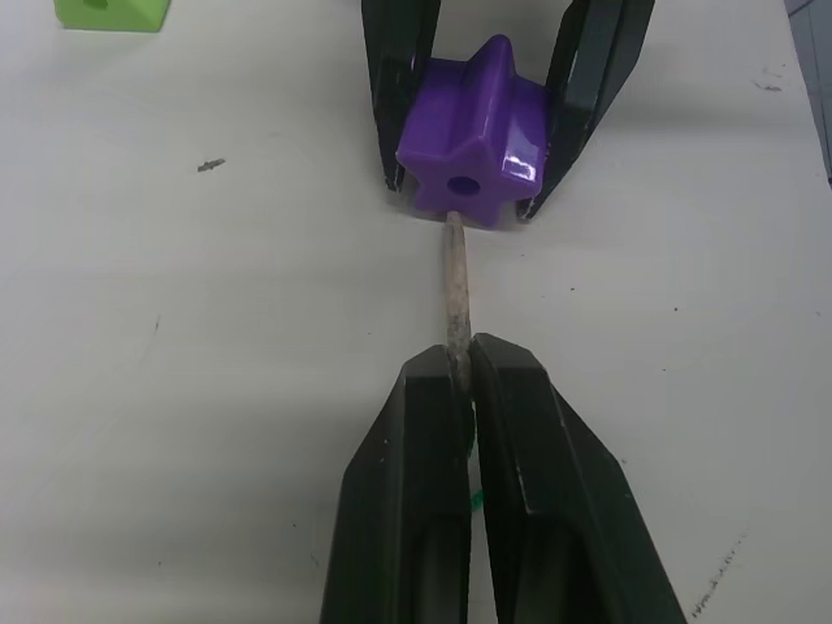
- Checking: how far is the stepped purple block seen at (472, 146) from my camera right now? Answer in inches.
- 4.2 inches
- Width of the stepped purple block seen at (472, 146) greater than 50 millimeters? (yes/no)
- no
